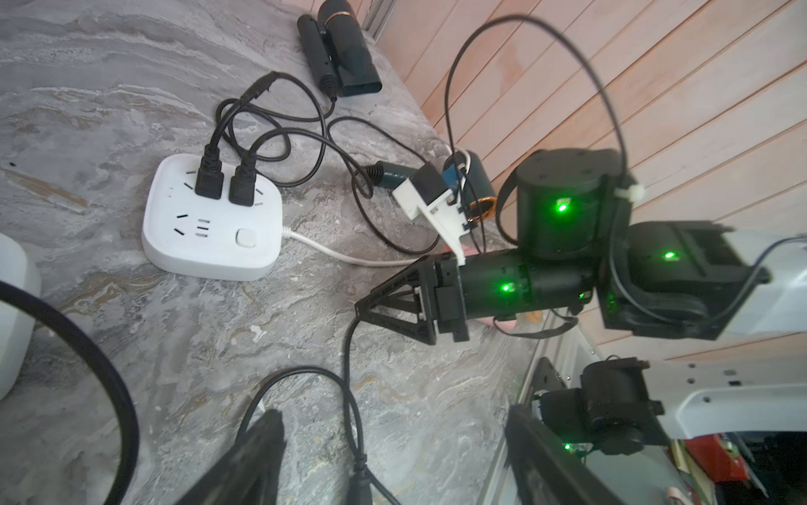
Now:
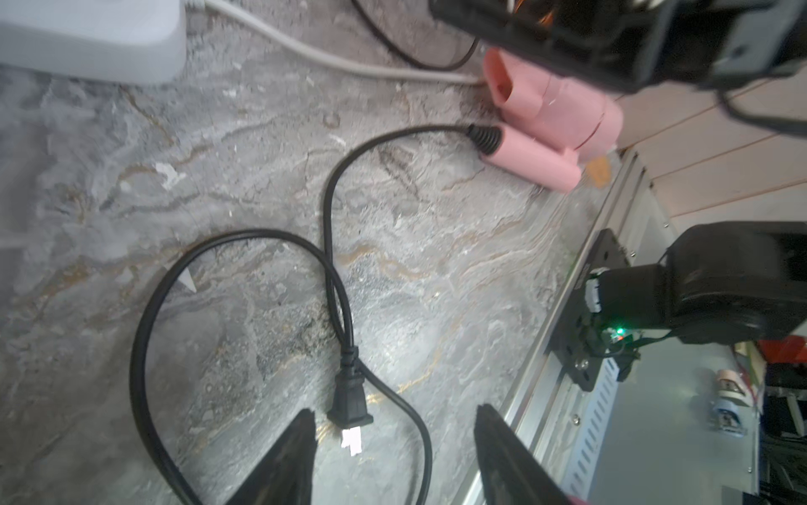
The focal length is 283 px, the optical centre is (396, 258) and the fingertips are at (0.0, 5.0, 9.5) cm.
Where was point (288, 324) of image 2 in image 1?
[318, 437]
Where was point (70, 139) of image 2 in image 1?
[210, 314]
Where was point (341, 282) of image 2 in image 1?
[356, 403]
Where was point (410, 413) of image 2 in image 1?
out of view
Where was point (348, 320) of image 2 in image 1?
[361, 432]
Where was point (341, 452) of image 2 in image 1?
out of view
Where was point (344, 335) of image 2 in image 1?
[356, 445]
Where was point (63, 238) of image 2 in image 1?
[197, 376]
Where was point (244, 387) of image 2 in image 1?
[287, 487]
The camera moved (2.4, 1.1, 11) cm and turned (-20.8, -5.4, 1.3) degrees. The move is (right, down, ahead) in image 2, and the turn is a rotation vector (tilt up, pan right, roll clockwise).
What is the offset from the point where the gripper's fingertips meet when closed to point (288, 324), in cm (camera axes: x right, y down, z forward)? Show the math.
In image 1: (318, 437)
Lens distortion: small
With the camera's turn undone = (318, 437) rotated by (20.8, 5.4, -1.3) degrees = (357, 315)
Disparity in x = 357 - 288 = 69 px
Pixels from centre = 357 - 396 = -39 px
Depth = (focal length · move right - pixels from centre · move ahead) / disparity = (283 · 2.4 - (-39) · 11) / 69 = (679.2 - (-429)) / 69 = 1108.2 / 69 = 16.1 cm
Right of the camera ≈ -6.1 cm
Down from the camera ≈ 3.5 cm
Offset = (right, down, depth) - fingertips = (-6.1, 3.5, 16.1) - (0.0, 5.0, 9.5) = (-6.1, -1.5, 6.6) cm
Is that point where the fingertips would close? no
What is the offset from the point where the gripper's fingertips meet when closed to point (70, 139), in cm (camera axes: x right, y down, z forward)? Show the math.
In image 1: (210, 314)
Lens distortion: small
With the camera's turn undone = (210, 314) rotated by (20.8, 5.4, -1.3) degrees = (247, 214)
Disparity in x = 247 - 70 = 177 px
Pixels from centre = 247 - 396 = -149 px
Depth = (focal length · move right - pixels from centre · move ahead) / disparity = (283 · 2.4 - (-149) · 11) / 177 = (679.2 - (-1639)) / 177 = 2318.2 / 177 = 13.1 cm
Right of the camera ≈ -15.1 cm
Down from the camera ≈ -5.2 cm
Offset = (right, down, depth) - fingertips = (-15.1, -5.2, 13.1) - (0.0, 5.0, 9.5) = (-15.1, -10.2, 3.6) cm
Is that point where the fingertips would close? no
